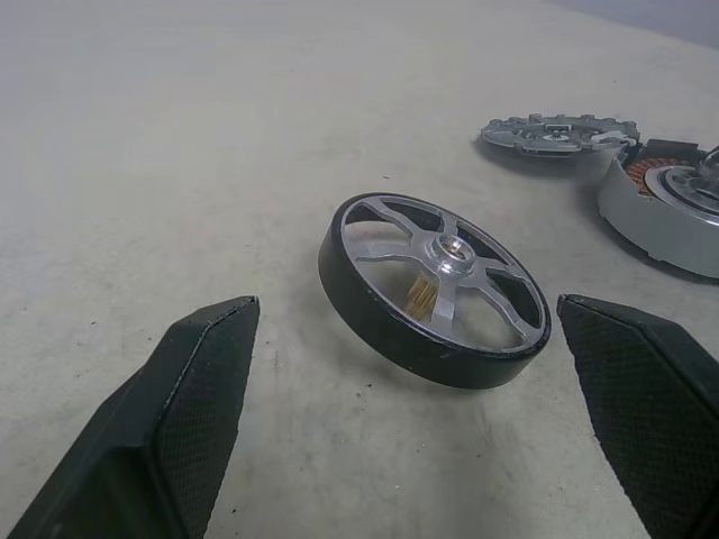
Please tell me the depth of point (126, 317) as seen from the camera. 13.3 cm
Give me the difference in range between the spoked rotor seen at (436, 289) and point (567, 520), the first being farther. 2.8 cm
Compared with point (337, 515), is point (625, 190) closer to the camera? No
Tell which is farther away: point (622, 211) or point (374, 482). Point (622, 211)
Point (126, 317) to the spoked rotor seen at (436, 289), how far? 9.3 cm
